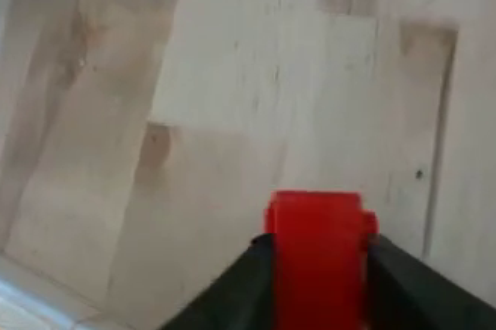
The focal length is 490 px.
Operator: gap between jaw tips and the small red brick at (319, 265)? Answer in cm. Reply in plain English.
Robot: From the end effector fingertips to the small red brick at (319, 265) it is 0.9 centimeters.
